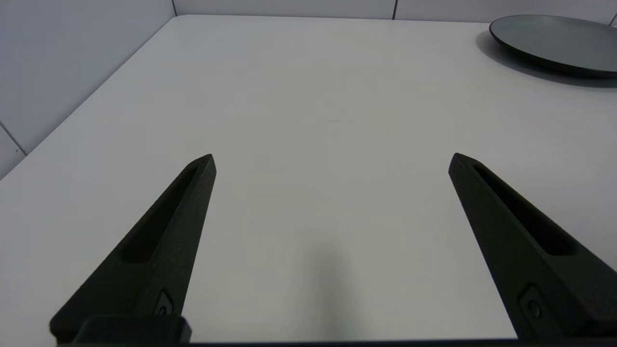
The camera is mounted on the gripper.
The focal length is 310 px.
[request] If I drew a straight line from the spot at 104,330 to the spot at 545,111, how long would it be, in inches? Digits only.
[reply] 16.7
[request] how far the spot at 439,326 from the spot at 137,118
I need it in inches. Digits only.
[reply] 12.7
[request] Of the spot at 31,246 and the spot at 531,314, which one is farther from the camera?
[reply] spot at 31,246
